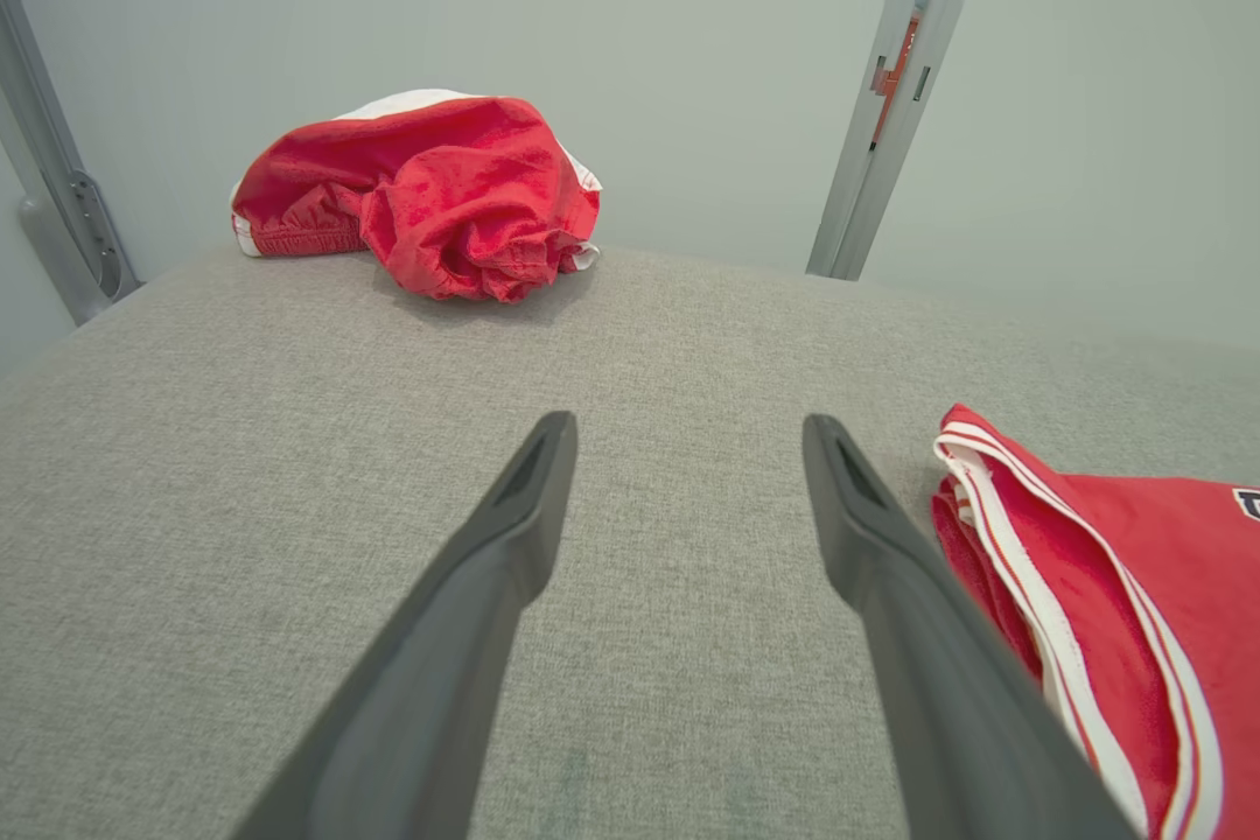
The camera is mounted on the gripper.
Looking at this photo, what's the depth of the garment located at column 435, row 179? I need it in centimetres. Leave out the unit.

32.5

